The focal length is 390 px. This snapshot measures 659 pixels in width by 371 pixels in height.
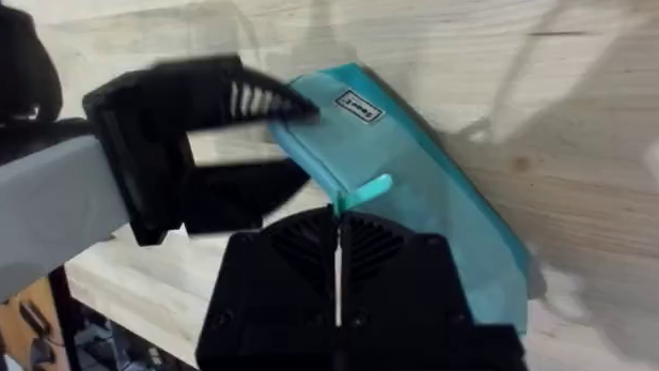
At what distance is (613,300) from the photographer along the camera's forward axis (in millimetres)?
260

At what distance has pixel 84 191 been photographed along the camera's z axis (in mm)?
214

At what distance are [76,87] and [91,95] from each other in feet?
1.437

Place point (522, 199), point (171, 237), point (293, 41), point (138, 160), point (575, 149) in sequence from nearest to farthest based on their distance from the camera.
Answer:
point (138, 160) → point (575, 149) → point (522, 199) → point (293, 41) → point (171, 237)

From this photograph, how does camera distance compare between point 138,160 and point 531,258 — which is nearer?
point 138,160

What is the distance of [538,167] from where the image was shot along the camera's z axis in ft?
0.867

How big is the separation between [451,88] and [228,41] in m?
0.231

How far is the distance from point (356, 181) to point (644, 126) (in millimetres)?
173

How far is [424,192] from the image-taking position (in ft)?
0.813

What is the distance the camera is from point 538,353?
29.7 cm

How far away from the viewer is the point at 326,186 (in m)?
0.243

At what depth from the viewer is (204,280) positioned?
1.709ft

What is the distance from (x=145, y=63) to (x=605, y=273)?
0.502 m

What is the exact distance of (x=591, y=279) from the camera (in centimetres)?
26.4

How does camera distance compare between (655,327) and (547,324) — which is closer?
(655,327)

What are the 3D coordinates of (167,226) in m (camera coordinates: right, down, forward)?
(-0.103, 0.026, 0.251)

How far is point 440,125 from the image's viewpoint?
0.294 m

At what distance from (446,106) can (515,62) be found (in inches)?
2.09

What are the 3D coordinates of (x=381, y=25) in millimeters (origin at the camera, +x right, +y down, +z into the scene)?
(40, -124, 299)

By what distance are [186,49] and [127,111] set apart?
24.0cm

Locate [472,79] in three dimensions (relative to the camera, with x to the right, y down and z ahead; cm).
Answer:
(10.1, -7.5, 27.3)

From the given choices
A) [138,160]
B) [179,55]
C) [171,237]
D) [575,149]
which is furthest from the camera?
[171,237]

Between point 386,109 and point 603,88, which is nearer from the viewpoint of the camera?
point 603,88
